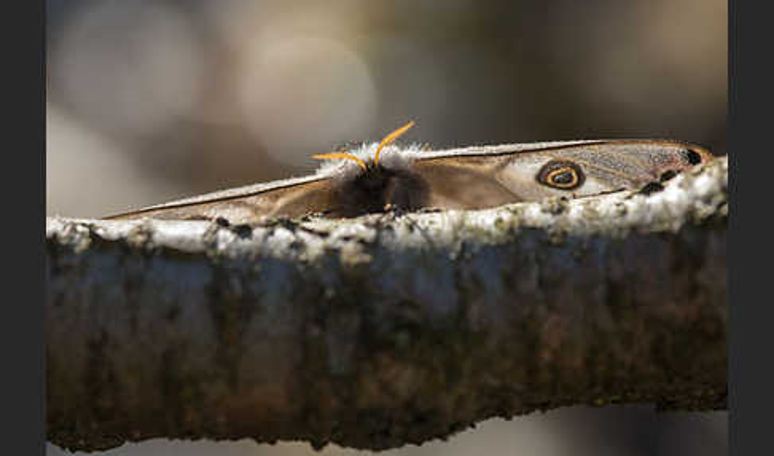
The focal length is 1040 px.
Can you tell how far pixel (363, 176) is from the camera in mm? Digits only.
121
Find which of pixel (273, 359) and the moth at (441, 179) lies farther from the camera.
moth at (441, 179)
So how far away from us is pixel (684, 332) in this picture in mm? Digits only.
77
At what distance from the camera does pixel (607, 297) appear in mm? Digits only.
77
